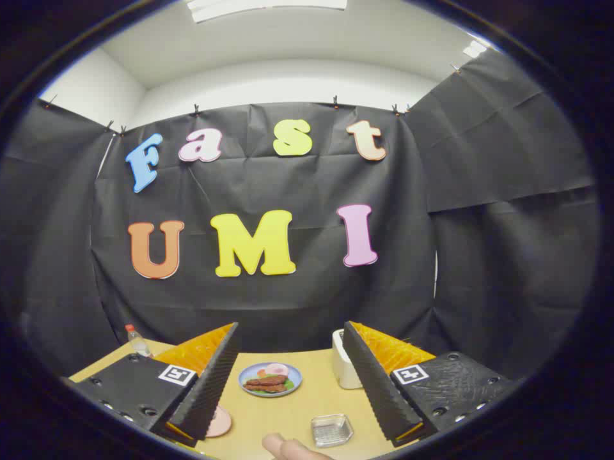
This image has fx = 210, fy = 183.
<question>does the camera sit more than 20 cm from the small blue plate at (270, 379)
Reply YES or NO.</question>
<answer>YES</answer>
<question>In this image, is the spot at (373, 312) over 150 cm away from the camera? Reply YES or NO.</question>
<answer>NO</answer>
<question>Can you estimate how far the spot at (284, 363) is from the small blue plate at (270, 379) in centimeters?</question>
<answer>about 14.2 cm</answer>
